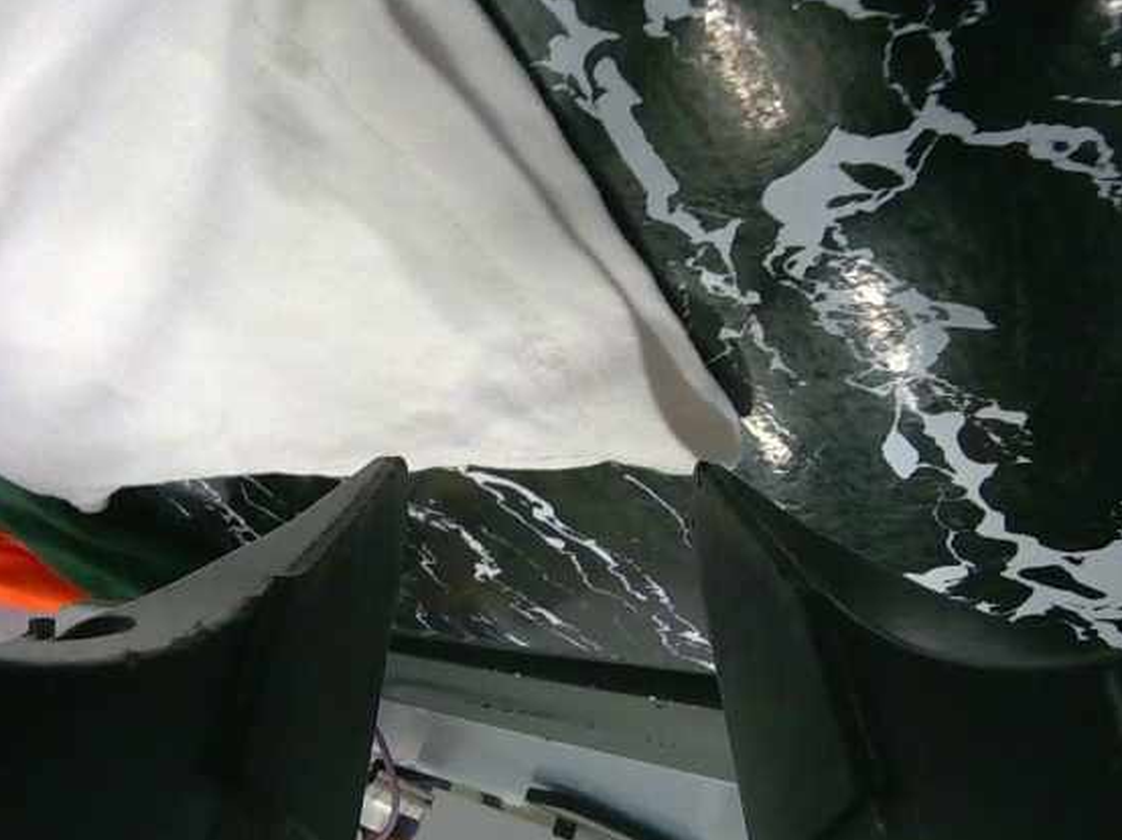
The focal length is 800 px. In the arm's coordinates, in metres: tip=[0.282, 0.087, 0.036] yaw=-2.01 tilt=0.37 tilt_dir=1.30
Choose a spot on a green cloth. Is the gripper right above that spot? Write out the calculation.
Green cloth: pixel (114, 552)
Spot straight below the gripper: (586, 384)
Offset right in the image ≈ -0.275 m
Offset up in the image ≈ -0.287 m
Image right, in the arm's axes = (cos(yaw), sin(yaw)) = (cos(-2.01), sin(-2.01)) = (-0.425, -0.905)
Image up, in the arm's axes = (-sin(yaw), cos(yaw)) = (0.905, -0.425)
Move = offset right · image right + offset up · image up = -0.275 · (-0.425, -0.905) + (-0.287) · (0.905, -0.425) = (-0.143, 0.371) m
Goal = tip + move = (0.282, 0.087) + (-0.143, 0.371) = (0.139, 0.458) m
Length of the move = √((-0.143)² + 0.371²) = 0.398 m
Lined up (within 0.02 m)? 0.398 ≥ 0.02, so no
